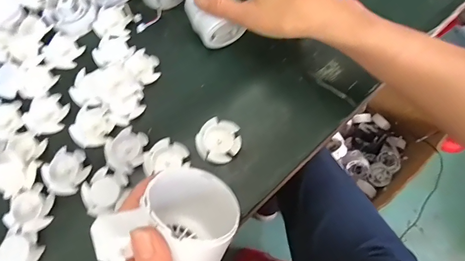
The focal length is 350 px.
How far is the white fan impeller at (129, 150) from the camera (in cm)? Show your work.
Edges: (140, 132), (119, 173)
Real span ≈ 4.4 cm
Apparent span = √((140 − 119)² + (173 − 132)²) = 46 px
Depth = focal length × real span / apparent span = 350 × 4.4 / 46 = 33.5 cm
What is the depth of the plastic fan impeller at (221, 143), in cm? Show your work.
Edges: (215, 116), (215, 164)
Real span ≈ 4.6 cm
Apparent span = 164 − 116 = 48 px
Depth = focal length × real span / apparent span = 350 × 4.6 / 48 = 33.5 cm
